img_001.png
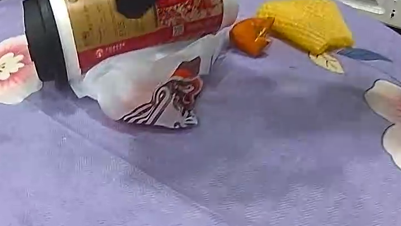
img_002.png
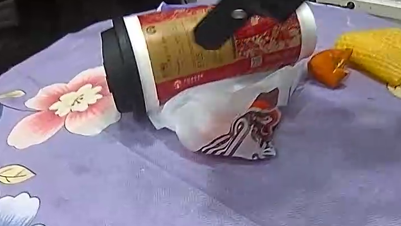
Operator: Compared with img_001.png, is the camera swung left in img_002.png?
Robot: yes
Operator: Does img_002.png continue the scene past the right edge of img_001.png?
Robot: no
